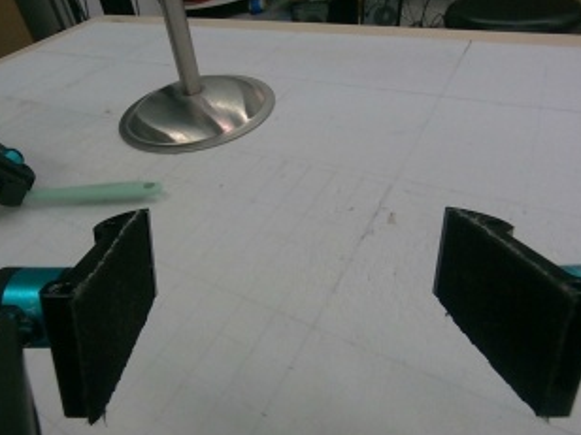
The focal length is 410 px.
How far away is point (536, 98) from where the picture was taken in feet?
1.125

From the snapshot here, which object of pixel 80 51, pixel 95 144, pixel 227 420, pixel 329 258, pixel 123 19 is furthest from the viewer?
pixel 123 19

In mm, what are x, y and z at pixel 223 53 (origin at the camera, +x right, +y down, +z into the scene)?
(-82, -198, 489)

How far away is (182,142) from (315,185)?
12.5 cm

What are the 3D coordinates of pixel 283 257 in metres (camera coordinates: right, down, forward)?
(-0.004, 0.023, 0.235)

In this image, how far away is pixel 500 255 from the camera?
84 millimetres

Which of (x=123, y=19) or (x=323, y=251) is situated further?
(x=123, y=19)

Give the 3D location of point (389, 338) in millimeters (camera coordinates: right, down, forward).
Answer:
(45, 56, 193)

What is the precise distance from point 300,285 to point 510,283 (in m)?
0.144

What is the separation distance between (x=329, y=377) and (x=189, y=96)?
0.282 metres

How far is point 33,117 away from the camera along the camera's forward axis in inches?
16.12

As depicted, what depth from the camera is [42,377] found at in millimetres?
187

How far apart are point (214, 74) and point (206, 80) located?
0.151ft

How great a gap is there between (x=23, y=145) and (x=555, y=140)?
439mm

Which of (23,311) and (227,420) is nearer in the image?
(23,311)

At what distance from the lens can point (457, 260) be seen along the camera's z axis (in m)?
0.098

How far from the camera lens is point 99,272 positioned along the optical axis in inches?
2.74

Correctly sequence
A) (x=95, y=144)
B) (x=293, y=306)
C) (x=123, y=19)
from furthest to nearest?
(x=123, y=19) > (x=95, y=144) > (x=293, y=306)

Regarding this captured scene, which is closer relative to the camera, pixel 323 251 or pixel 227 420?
pixel 227 420

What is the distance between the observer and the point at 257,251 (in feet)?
0.788

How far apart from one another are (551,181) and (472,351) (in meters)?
0.140

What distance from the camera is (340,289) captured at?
0.709 ft

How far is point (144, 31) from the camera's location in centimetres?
59.5
